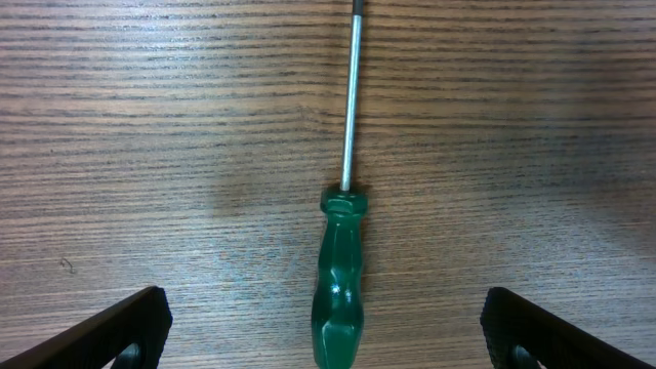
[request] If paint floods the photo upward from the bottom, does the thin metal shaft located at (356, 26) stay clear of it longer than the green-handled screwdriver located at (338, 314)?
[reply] yes
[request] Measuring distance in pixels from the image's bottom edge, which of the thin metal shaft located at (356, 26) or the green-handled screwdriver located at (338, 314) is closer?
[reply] the green-handled screwdriver
